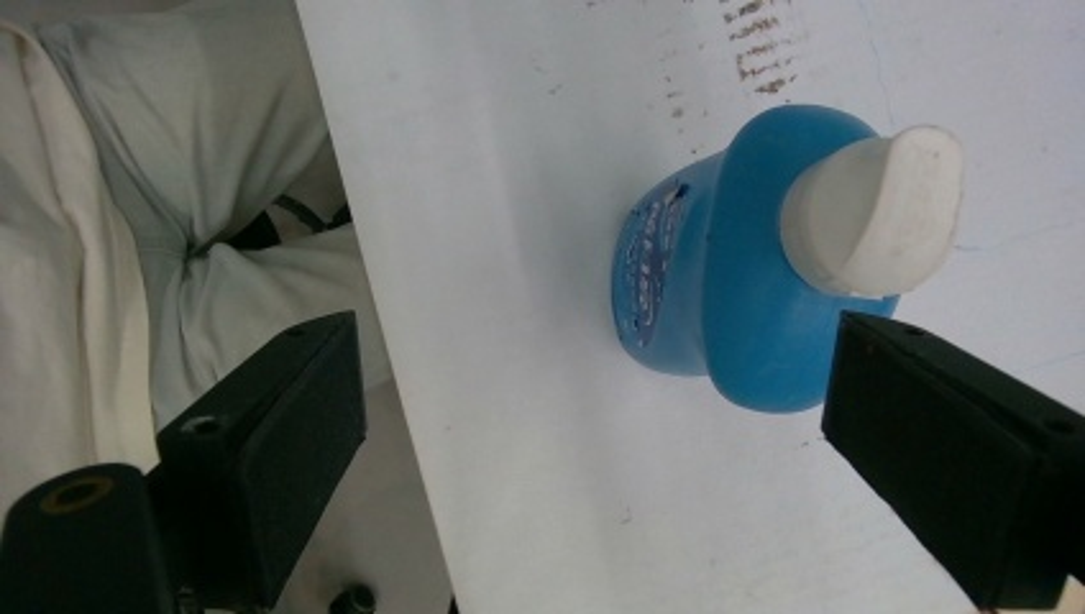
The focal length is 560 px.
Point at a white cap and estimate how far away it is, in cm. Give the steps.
Location: (871, 205)
Endpoints: (871, 139), (871, 295)
Size in pixels = 295 - 139 = 156 px
True size ~ 3.1 cm
Distance from the camera = focal length * true size / size in pixels = 560 * 3.1 / 156 = 11.1 cm
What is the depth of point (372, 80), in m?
0.30
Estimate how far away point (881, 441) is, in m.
0.09
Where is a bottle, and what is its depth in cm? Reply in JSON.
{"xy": [784, 236], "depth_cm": 12.5}
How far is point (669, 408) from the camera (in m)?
0.30
